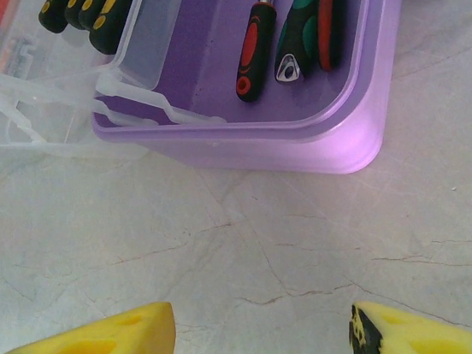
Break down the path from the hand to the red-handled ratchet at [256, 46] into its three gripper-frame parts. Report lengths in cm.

0.2cm to the left / 6.2cm up / 16.5cm forward

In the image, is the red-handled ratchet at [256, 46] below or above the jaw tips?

above

